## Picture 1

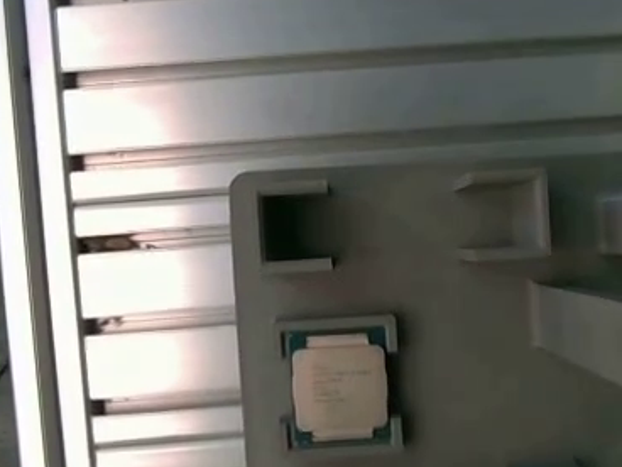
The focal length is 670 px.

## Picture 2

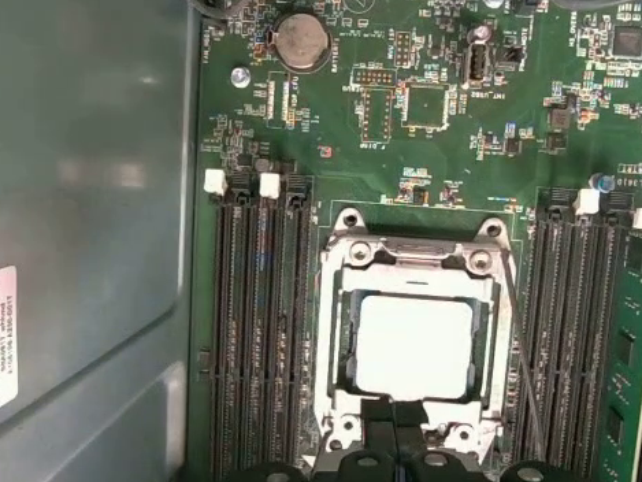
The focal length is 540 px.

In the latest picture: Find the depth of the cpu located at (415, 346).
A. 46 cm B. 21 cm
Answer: B. 21 cm
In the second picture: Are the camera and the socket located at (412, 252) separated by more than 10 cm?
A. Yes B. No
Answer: A. Yes
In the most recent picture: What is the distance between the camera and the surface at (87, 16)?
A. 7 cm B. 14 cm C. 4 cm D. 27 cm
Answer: B. 14 cm
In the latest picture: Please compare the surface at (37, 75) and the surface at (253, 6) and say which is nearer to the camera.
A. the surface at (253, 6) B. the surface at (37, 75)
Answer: B. the surface at (37, 75)
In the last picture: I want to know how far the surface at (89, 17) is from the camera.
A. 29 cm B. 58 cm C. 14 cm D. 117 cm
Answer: C. 14 cm
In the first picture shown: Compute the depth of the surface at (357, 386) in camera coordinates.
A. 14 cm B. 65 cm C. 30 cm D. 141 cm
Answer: C. 30 cm
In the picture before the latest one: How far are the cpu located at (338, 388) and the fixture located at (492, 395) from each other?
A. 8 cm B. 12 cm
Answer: A. 8 cm
